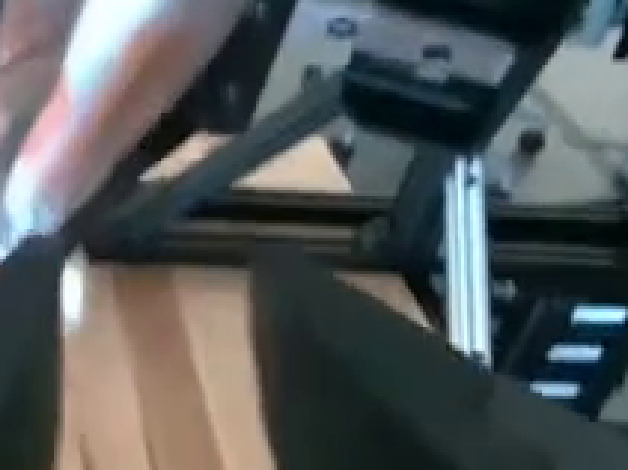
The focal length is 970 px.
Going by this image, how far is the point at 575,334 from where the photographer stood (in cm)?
85.2

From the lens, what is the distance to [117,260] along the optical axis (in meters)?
0.68

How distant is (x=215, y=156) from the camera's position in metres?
0.67

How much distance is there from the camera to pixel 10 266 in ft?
0.31

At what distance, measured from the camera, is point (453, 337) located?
710 millimetres

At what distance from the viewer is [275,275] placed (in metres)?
0.10

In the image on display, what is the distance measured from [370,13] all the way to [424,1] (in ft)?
0.04

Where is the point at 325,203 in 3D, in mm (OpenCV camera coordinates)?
(6, -25, 775)

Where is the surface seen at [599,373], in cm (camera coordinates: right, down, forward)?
(22.5, 11.0, 88.8)

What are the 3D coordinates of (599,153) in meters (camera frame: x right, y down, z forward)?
(0.787, -0.245, 3.019)

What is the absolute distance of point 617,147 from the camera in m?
3.08

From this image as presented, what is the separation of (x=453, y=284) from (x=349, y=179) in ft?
0.51

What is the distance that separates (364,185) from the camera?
0.82m

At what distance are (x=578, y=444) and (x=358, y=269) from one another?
26.83 inches

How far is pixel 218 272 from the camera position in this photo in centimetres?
70.6
